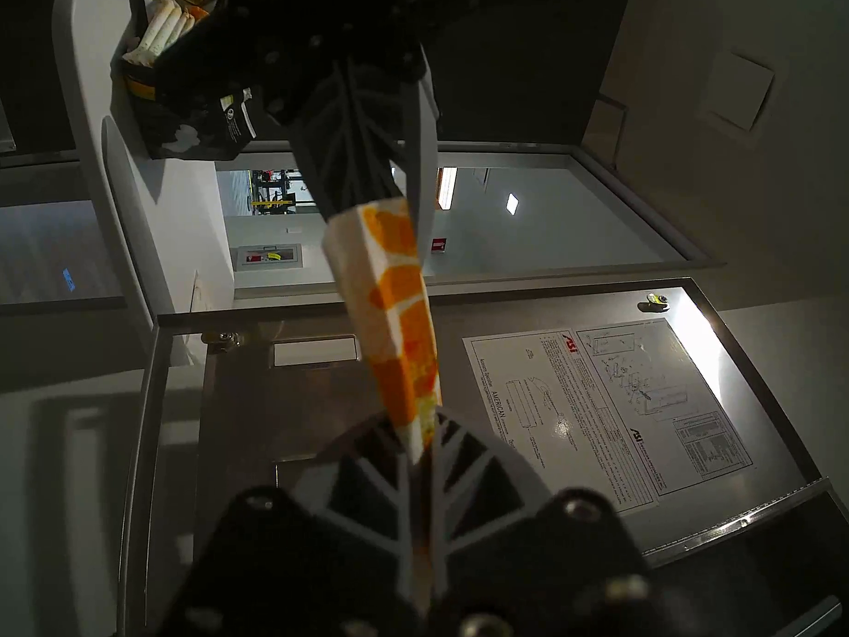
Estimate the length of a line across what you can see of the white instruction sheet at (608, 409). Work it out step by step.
Real span ≈ 19.6 cm
Edge pixels: (578, 331), (645, 505)
Apparent span = √((645 - 578)² + (505 - 331)²) = 186 px
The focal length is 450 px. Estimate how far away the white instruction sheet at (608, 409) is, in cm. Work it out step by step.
Distance = focal length × real span / apparent span = 450 × 19.6 / 186 = 47.4 cm
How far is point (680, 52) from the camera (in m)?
1.66
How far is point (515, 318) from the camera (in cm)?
51.7
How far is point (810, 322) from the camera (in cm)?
70.4
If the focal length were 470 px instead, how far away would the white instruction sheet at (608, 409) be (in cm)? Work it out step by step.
Distance = focal length × real span / apparent span = 470 × 19.6 / 186 = 49.5 cm
